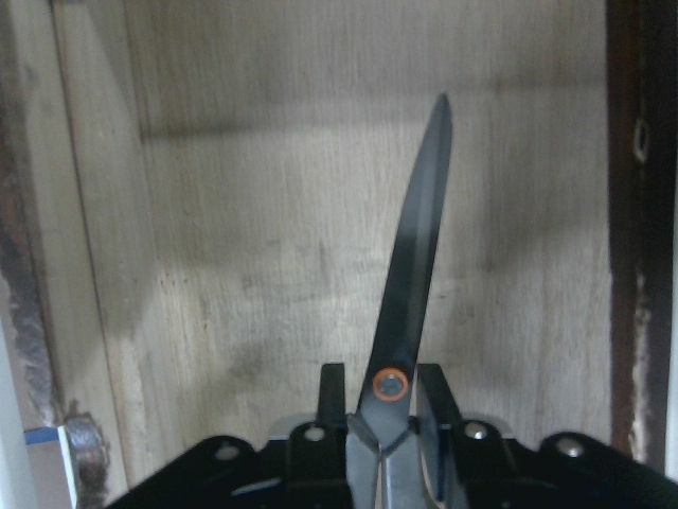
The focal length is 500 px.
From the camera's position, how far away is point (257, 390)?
0.818ft

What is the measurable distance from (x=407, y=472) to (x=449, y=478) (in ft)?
0.152

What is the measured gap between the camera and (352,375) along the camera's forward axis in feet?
0.821

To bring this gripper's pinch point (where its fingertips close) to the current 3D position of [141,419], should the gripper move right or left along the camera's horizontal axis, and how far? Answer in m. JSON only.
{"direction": "left", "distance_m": 0.092}

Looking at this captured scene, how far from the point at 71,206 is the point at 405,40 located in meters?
0.153

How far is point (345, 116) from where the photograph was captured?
226mm

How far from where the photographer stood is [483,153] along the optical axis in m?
0.232

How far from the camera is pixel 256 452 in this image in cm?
10.9

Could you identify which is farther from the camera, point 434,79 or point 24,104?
point 434,79

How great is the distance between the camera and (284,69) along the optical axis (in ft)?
0.722

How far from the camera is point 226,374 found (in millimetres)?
246

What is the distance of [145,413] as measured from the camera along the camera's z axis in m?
0.198

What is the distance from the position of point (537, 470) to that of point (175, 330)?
184 millimetres

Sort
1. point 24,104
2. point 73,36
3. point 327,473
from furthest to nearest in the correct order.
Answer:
point 73,36
point 24,104
point 327,473

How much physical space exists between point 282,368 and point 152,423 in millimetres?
67

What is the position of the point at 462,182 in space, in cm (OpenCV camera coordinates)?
(5.4, -3.3, 23.4)

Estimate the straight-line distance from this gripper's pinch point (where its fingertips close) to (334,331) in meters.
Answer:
0.089

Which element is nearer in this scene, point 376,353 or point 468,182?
point 376,353

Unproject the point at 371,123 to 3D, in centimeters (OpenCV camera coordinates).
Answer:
(1.1, -6.0, 22.7)

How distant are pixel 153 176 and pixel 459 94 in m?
0.144

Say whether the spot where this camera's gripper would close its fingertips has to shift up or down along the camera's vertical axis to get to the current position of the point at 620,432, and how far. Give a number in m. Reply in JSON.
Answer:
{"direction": "down", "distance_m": 0.027}

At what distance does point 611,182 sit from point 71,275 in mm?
181

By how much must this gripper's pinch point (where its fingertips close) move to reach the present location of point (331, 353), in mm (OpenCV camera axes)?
(-20, 11, 90)

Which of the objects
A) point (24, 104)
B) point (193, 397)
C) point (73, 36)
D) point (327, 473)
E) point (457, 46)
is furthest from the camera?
point (193, 397)

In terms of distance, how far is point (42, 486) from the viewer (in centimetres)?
16.4

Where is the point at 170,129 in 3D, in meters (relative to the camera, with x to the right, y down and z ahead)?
(-0.079, -0.055, 0.222)

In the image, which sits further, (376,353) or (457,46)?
(457,46)
